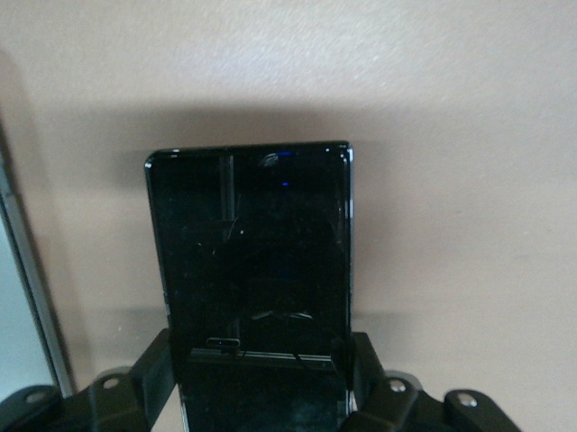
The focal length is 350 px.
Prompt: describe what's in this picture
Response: A dark, glossy phone-like device sits upright between two gripper fingers in front of a plain beige surface, with part of a pale grey-blue panel at the left edge.

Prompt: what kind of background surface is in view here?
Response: It's a plain, smooth beige surface with some soft shadows.

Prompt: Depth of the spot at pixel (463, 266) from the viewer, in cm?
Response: about 14.7 cm

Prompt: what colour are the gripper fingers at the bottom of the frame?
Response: Black

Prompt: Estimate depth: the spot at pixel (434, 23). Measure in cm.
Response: about 11.7 cm

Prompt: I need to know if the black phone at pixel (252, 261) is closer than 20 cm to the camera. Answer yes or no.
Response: yes

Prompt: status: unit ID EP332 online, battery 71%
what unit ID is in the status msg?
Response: The unit ID is EP332.

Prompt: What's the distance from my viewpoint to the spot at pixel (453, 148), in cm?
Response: about 13.1 cm

